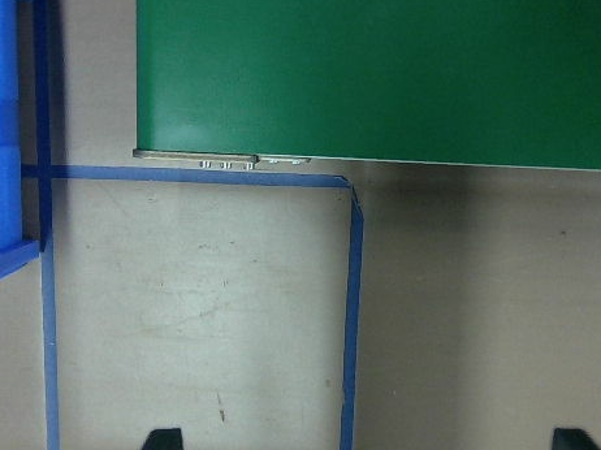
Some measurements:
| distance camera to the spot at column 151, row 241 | 47 cm |
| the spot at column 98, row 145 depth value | 46 cm |
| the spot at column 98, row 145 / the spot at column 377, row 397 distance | 30 cm |
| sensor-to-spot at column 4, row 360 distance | 49 cm |
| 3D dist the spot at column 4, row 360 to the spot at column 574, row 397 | 46 cm |
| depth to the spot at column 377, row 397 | 49 cm |
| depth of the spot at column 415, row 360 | 48 cm |
